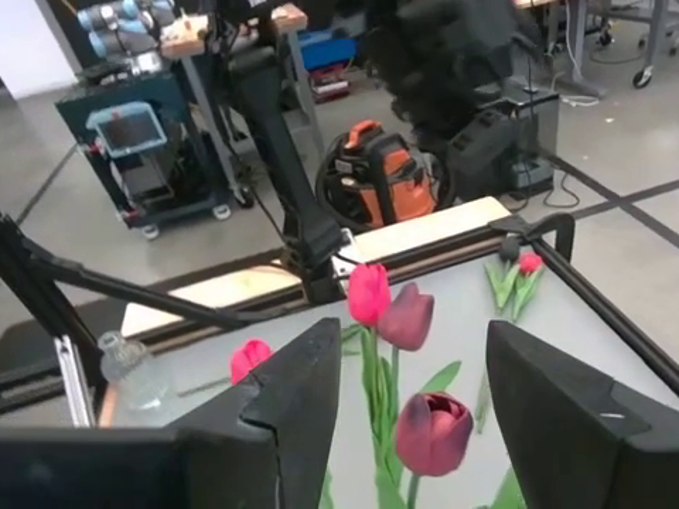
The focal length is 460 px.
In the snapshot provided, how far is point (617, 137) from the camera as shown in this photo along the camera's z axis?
8.836 ft

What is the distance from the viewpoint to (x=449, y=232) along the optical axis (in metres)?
0.832

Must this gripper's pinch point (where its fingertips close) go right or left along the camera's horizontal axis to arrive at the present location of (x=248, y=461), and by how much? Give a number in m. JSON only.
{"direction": "left", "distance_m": 0.028}

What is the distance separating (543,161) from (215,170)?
6.262ft

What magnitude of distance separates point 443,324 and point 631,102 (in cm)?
323.5

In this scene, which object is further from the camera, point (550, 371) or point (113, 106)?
point (113, 106)

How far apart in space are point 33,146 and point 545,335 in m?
4.941

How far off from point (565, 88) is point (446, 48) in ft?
12.069

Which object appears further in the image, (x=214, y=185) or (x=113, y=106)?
(x=214, y=185)

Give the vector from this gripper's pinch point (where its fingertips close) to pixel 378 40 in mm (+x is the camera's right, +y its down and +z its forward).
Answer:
(14, -196, 268)

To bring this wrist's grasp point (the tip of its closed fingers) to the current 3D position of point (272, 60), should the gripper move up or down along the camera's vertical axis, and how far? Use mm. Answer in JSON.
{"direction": "up", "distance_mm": 258}

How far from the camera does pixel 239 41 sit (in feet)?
1.761

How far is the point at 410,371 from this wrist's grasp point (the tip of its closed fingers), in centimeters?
53.7

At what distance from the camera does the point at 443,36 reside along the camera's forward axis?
334mm

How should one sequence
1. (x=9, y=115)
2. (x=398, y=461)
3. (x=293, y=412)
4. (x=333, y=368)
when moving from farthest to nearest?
(x=9, y=115), (x=398, y=461), (x=333, y=368), (x=293, y=412)

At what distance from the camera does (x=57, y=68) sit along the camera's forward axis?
15.194 feet

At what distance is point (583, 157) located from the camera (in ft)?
8.520

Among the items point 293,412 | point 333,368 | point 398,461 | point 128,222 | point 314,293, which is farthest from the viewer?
point 128,222

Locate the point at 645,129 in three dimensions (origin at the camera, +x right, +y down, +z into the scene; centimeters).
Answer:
(192.0, -78.6, 271.2)

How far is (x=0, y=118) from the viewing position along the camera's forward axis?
5.085 meters

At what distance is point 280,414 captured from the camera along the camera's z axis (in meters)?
0.062

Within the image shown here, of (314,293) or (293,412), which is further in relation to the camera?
(314,293)

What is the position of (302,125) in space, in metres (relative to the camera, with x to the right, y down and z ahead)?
(-0.251, -0.887, 3.169)

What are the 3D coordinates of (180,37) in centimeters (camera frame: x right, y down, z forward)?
(-82.8, -113.6, 245.4)

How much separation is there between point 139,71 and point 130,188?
2.218 feet

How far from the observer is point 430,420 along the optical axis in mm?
207

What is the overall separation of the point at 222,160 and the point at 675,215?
2.438m
